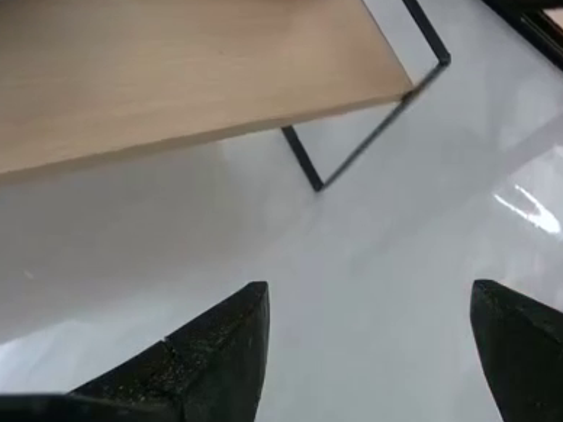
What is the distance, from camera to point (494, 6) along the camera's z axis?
690 mm

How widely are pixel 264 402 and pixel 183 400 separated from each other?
291 mm

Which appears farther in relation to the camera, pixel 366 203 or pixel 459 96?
pixel 459 96

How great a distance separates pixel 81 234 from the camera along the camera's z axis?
13.00 inches

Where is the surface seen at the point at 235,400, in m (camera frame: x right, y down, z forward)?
(-0.008, 0.033, 0.081)

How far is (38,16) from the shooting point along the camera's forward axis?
0.692 feet

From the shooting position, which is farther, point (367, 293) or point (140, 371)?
point (367, 293)

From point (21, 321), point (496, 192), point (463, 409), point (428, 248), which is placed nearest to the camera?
point (21, 321)

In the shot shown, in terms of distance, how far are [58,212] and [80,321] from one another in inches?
2.98

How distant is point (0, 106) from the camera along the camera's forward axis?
19.0 cm

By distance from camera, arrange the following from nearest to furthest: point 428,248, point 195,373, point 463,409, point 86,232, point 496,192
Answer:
point 195,373 → point 86,232 → point 463,409 → point 428,248 → point 496,192

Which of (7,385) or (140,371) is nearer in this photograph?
(140,371)

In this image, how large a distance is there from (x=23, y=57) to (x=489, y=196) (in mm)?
470

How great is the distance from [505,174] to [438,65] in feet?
1.07

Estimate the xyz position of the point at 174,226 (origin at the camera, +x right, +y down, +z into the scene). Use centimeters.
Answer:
(-7.8, 1.2, 35.8)

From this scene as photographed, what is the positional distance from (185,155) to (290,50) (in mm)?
150

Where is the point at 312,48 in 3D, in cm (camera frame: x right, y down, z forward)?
(1.9, -9.5, 27.6)

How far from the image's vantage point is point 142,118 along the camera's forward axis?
0.21 meters

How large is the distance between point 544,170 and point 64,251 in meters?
0.56

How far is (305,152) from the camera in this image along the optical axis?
0.43m

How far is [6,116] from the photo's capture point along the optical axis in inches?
7.46

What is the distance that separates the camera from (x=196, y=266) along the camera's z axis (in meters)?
0.35

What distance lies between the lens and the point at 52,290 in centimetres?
30.9
